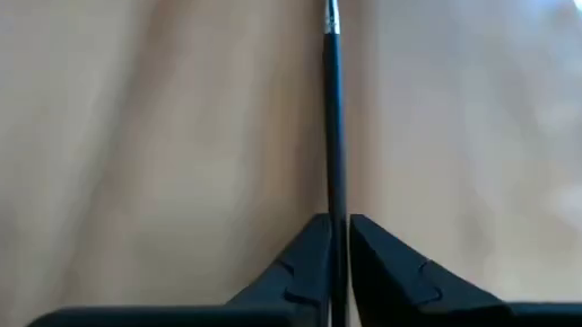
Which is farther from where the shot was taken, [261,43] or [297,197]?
[261,43]

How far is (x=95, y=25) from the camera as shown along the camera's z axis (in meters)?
0.122

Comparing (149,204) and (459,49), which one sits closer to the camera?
(149,204)

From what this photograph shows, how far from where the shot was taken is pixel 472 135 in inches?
5.52

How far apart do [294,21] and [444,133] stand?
72 mm

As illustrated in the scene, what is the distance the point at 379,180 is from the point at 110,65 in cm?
9.4

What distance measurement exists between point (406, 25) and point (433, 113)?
0.143 ft

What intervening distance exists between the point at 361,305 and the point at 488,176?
7.9 centimetres

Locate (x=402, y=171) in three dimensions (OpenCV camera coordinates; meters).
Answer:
(0.039, 0.003, 0.126)

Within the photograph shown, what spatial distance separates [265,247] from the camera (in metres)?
0.106

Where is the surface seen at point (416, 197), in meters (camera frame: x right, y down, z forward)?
(0.043, 0.012, 0.124)

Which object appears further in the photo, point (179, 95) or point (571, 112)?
point (571, 112)

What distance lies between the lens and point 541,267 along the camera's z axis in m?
0.124

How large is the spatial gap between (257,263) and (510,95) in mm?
130

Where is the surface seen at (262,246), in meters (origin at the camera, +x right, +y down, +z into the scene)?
(-0.008, 0.024, 0.106)

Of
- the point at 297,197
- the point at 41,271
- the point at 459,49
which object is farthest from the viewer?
the point at 459,49

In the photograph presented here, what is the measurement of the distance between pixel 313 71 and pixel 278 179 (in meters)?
0.045

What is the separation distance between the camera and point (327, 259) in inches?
3.00

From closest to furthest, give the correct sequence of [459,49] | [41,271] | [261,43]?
[41,271] → [261,43] → [459,49]

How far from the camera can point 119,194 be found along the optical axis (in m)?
0.103

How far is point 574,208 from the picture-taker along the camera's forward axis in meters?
0.138

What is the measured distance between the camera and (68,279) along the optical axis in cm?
9.3

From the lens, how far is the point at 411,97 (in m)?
0.141
